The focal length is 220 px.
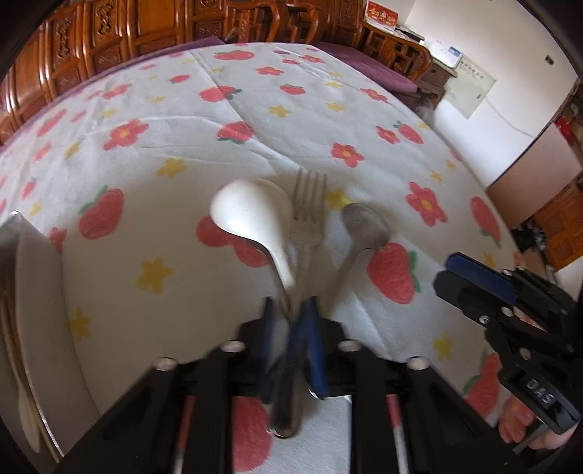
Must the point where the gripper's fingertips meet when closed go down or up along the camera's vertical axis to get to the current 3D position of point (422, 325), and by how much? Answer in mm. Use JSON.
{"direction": "down", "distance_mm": 24}

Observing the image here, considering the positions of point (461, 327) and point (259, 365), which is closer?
point (259, 365)

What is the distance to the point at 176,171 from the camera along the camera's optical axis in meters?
0.16

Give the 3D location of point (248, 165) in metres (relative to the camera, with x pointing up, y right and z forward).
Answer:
(0.068, -0.035, 0.173)

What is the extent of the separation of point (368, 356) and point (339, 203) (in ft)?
0.41

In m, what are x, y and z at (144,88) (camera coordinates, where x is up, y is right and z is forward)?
(0.238, -0.219, 0.214)

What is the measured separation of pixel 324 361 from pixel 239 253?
0.09 m

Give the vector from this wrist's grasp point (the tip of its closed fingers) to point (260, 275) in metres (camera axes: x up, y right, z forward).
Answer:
(0.018, -0.019, 0.006)

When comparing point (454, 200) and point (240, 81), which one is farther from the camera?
point (240, 81)

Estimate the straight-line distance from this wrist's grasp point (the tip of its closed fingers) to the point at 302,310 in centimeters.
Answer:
0.8

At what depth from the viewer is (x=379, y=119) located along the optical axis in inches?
10.16

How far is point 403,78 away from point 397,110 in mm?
776

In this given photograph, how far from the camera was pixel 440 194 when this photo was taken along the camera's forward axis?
214mm

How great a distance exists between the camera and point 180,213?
0.14 m

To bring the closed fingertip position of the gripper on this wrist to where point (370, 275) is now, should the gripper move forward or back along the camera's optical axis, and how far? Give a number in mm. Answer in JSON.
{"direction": "forward", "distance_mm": 21}

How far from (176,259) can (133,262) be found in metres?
0.03

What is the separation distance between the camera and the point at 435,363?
5.11 inches

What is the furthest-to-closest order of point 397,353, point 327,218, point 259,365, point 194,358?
point 327,218 → point 397,353 → point 194,358 → point 259,365

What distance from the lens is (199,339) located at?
4.44 inches

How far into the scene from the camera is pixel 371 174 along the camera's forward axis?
19.8 cm

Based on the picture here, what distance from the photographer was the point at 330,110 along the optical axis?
239 millimetres

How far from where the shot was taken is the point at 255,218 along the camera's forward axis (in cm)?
12.8

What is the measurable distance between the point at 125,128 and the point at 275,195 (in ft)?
0.67

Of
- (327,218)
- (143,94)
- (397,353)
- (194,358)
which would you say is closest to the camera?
(194,358)

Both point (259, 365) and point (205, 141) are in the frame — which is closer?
point (259, 365)

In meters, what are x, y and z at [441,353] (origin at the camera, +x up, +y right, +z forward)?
(-0.083, 0.119, 0.134)

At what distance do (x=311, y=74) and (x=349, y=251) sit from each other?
12.57 inches
